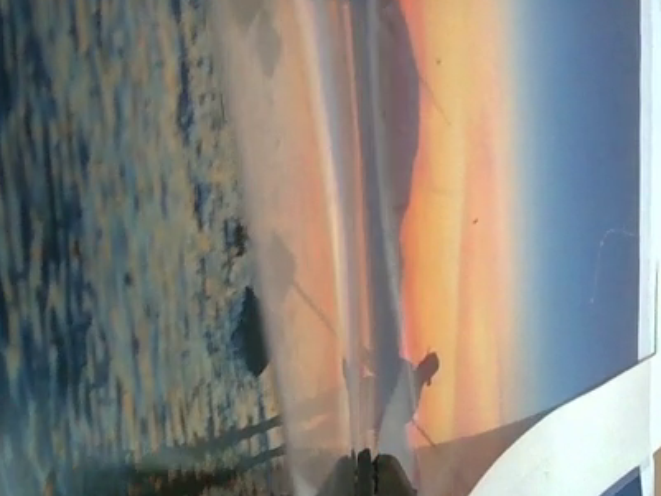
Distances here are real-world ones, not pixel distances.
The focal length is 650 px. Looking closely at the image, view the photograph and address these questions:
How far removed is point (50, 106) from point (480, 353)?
15.3cm

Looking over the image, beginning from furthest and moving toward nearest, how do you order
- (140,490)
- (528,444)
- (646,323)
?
1. (646,323)
2. (528,444)
3. (140,490)

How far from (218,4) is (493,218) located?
4.48 inches

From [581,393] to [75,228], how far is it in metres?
0.210

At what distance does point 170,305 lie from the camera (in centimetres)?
15.2

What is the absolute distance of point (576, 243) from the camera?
249 mm

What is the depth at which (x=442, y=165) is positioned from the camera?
19.8cm

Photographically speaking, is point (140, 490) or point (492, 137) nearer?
point (140, 490)

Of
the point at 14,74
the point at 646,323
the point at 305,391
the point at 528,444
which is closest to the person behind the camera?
the point at 14,74

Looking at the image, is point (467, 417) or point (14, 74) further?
point (467, 417)

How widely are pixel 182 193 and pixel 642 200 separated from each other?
0.215 m

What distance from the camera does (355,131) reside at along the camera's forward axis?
175 mm

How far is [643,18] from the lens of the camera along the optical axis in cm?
27.1

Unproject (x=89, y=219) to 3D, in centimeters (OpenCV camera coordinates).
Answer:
(-5.2, -0.6, 14.0)

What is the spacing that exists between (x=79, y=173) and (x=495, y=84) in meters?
0.136

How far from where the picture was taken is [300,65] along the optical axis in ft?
0.531

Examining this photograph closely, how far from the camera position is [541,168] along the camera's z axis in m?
0.232

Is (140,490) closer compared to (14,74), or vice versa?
(14,74)

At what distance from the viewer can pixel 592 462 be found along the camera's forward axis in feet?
0.891

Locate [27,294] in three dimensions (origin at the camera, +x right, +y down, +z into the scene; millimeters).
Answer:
(-62, 10, 133)

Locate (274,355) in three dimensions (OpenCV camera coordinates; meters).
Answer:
(-0.015, 0.028, 0.170)

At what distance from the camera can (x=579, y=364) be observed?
25.9 centimetres
